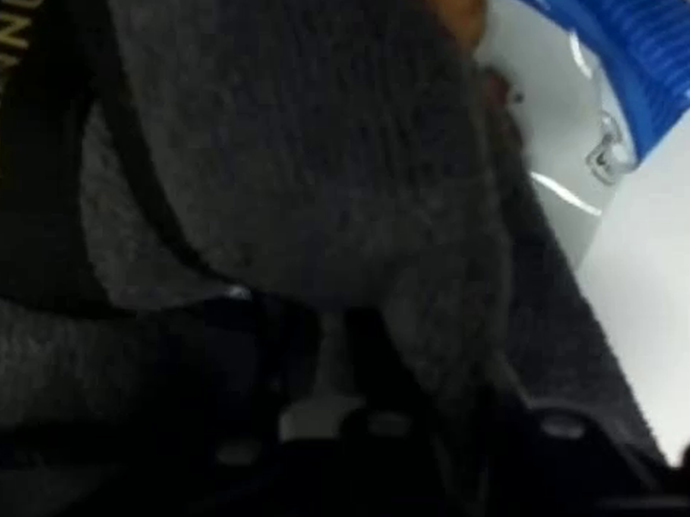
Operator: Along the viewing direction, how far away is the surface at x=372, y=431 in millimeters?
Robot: About 129mm
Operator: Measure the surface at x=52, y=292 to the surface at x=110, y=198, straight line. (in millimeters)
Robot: About 15mm
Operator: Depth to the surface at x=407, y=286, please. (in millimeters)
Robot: About 144mm
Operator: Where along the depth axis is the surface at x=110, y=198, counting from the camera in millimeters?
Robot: About 142mm
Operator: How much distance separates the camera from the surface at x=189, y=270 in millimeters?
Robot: About 142mm
